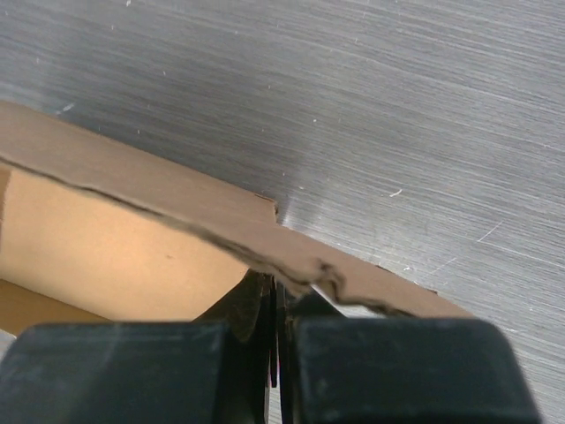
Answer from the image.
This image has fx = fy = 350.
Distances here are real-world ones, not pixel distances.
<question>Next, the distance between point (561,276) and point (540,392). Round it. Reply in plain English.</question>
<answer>Straight-line distance, point (561,276) to point (540,392): 11cm.</answer>
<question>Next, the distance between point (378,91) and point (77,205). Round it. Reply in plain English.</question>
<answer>Straight-line distance, point (378,91) to point (77,205): 31cm.</answer>
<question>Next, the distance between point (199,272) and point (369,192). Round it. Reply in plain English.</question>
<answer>Straight-line distance, point (199,272) to point (369,192): 18cm.</answer>
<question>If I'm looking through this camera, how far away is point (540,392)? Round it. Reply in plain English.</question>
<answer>The range from the camera to point (540,392) is 33cm.</answer>
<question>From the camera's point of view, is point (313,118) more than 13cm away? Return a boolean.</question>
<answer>True</answer>
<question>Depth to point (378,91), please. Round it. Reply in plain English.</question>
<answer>Point (378,91) lies at roughly 32cm from the camera.</answer>
